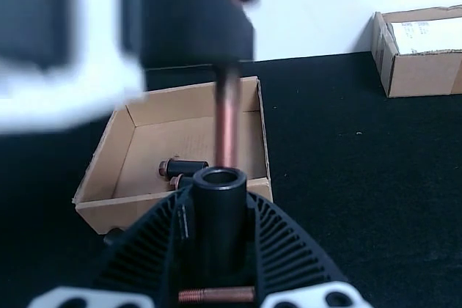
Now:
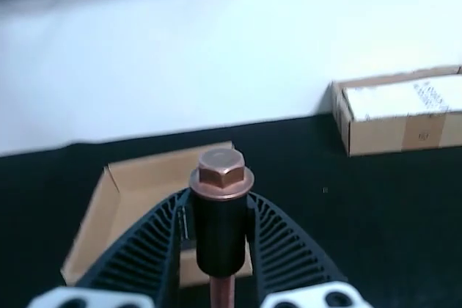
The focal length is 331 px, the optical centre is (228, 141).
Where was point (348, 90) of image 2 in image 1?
[394, 24]
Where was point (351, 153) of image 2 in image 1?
[391, 94]
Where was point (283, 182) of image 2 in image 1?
[311, 123]
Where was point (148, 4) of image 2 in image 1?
out of view
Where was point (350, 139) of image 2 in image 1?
[393, 77]
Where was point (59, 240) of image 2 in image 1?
[72, 170]
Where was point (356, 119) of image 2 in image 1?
[401, 55]
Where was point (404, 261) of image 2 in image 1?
[446, 211]
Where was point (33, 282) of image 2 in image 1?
[45, 210]
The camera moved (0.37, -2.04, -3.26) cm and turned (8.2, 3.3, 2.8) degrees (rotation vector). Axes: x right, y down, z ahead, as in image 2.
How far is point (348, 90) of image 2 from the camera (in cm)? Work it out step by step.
Match in image 1: (394, 24)
Lens distortion: small
Without the rotation = (394, 24) rotated by (-8.2, -3.3, -2.8) degrees = (360, 70)
Disparity in y = 70 - 90 = -20 px
Pixels from centre = 70 - 141 = -71 px
Depth = (focal length · move down - pixels from centre · move ahead) / disparity = (331 · (-2.04) - (-71) · (-3.26)) / (-20) = (-675.24 - 231.46) / (-20) = -906.7 / (-20) = 45.3 cm
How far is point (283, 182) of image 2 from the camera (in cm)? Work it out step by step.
Match in image 1: (311, 123)
Lens distortion: small
Without the rotation = (311, 123) rotated by (-8.2, -3.3, -2.8) degrees = (291, 167)
Disparity in y = 167 - 182 = -15 px
Pixels from centre = 167 - 141 = 26 px
Depth = (focal length · move down - pixels from centre · move ahead) / disparity = (331 · (-2.04) - 26 · (-3.26)) / (-15) = (-675.24 - (-84.76)) / (-15) = -590.48 / (-15) = 39.4 cm
